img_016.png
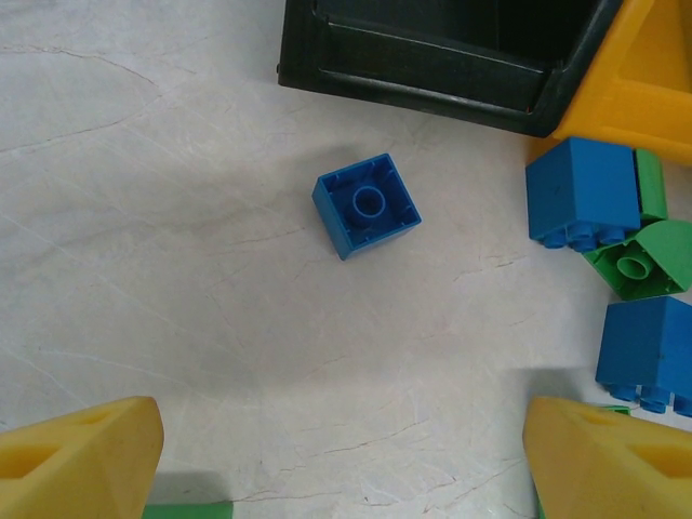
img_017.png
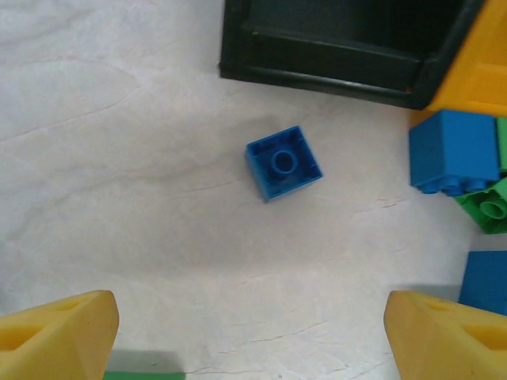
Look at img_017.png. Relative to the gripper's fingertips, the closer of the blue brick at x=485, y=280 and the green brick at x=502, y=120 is the blue brick.
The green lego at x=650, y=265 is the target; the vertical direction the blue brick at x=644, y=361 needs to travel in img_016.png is up.
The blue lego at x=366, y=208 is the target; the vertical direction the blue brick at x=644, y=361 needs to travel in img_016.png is up.
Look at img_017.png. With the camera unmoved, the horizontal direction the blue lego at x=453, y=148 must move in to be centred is left.
